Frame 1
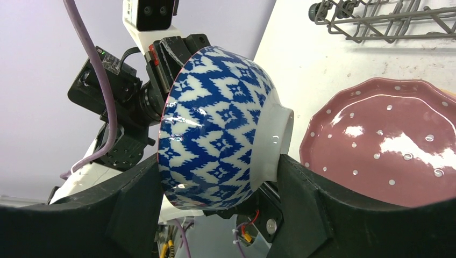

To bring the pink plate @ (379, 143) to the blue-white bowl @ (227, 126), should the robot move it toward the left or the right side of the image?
Left.
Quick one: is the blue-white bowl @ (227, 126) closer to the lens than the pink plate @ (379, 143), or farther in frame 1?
Closer.
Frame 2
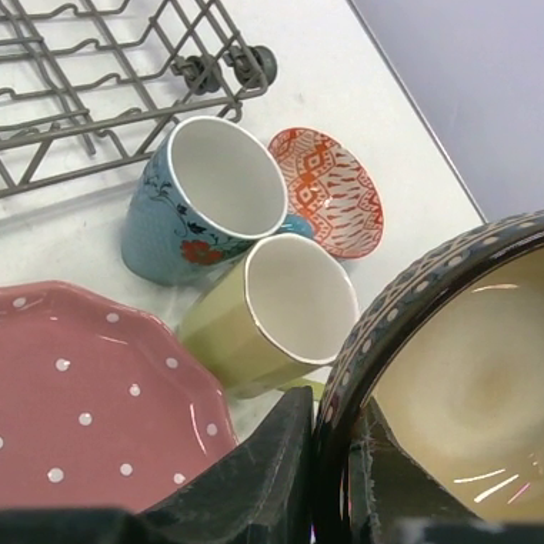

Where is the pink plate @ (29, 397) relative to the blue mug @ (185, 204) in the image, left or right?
Left.
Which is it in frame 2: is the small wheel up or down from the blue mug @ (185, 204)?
Up.
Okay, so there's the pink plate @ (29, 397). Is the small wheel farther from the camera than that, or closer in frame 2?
Farther.
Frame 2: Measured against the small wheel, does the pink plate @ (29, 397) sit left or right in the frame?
Left.
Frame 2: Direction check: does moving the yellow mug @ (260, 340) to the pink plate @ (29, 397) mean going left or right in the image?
Left.
